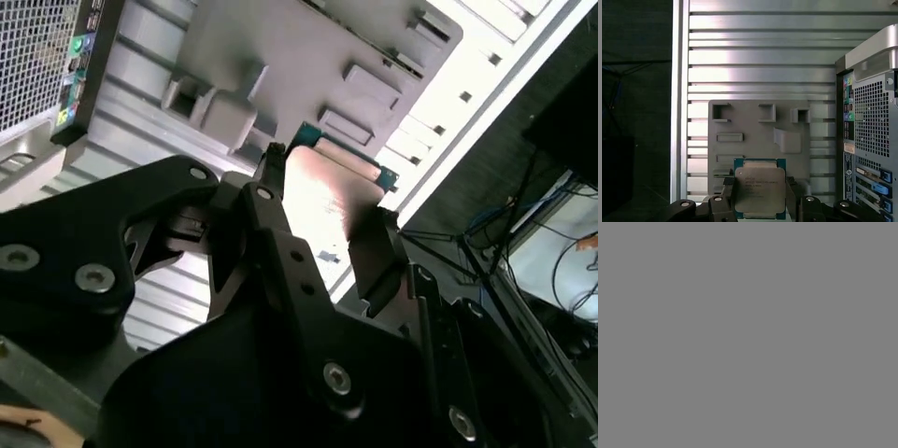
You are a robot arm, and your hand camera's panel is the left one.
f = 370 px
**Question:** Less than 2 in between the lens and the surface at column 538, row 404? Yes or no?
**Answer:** no

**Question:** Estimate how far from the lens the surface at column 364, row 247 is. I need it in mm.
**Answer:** I'd estimate 149 mm.

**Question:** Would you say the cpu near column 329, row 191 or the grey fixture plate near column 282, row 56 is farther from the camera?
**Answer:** That's the grey fixture plate.

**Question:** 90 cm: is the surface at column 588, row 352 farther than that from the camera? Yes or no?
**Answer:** yes

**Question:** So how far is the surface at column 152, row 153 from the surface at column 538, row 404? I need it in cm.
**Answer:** It's about 40.1 cm.

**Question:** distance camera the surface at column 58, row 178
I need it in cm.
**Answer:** Estimated at 42.0 cm.

